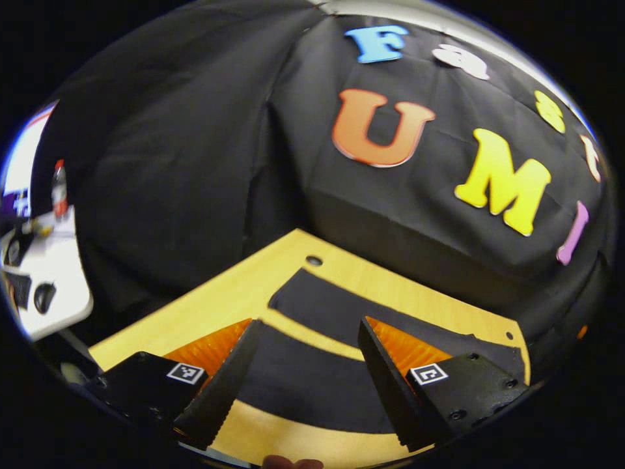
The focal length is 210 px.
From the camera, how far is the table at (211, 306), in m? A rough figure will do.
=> It's roughly 0.33 meters from the lens.
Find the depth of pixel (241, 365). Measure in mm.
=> I'd say 95 millimeters.
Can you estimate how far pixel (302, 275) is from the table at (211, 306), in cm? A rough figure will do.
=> They're about 25 centimeters apart.
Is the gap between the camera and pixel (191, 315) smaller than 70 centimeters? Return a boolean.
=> true
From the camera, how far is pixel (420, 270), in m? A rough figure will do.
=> Approximately 0.67 meters.
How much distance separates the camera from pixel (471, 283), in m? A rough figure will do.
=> The camera is 0.61 meters from pixel (471, 283).
